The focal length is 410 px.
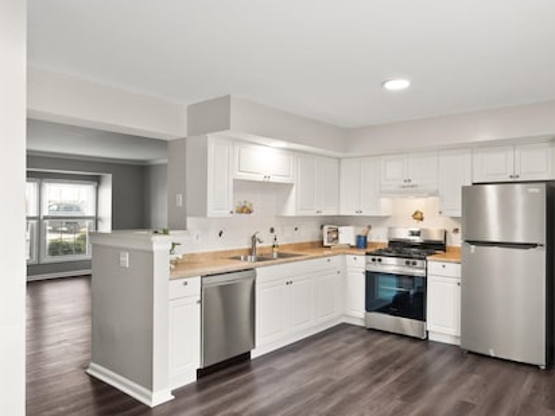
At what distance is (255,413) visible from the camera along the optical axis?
2.92 m

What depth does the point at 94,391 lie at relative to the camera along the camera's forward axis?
3.47 m

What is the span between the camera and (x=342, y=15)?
6.90ft

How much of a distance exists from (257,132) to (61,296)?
5042mm

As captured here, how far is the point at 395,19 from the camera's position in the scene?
6.90 ft

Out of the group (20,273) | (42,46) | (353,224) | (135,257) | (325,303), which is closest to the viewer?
(20,273)

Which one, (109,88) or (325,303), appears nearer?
(109,88)

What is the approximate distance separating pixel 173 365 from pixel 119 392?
0.47 m

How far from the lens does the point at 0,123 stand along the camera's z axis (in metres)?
1.85

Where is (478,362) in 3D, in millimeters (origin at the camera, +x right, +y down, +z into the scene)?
(1882, 1450, 3617)

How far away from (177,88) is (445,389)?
3.29 metres

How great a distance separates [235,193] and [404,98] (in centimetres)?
208

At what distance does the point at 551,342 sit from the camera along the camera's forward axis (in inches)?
137

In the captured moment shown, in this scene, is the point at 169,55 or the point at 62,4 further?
the point at 169,55

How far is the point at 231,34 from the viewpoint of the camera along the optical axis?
96.3 inches

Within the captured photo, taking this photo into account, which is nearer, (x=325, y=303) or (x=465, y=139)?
(x=465, y=139)

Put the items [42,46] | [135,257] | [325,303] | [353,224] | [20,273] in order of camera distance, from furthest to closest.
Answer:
1. [353,224]
2. [325,303]
3. [135,257]
4. [42,46]
5. [20,273]

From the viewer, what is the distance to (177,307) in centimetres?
337

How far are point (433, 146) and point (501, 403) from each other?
257cm

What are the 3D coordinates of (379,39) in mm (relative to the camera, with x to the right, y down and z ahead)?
(607, -996, 2375)

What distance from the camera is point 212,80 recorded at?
11.0 feet

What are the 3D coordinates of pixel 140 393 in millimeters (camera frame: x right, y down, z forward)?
(-998, 1393, 3277)

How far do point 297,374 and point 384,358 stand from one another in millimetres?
886
